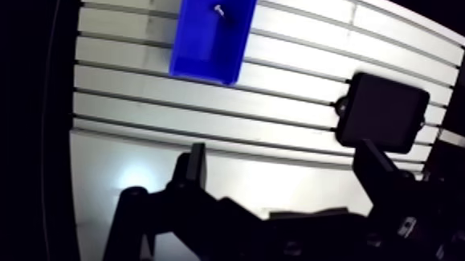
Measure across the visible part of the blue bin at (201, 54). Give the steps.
Physical size: about 10.4 cm
Edge pixels: (177, 19), (249, 34)
Apparent size = sqrt((249 - 177)^2 + (34 - 19)^2) = 74 px
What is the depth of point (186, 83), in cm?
51.8
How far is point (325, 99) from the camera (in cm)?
55.5
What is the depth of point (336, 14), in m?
0.499
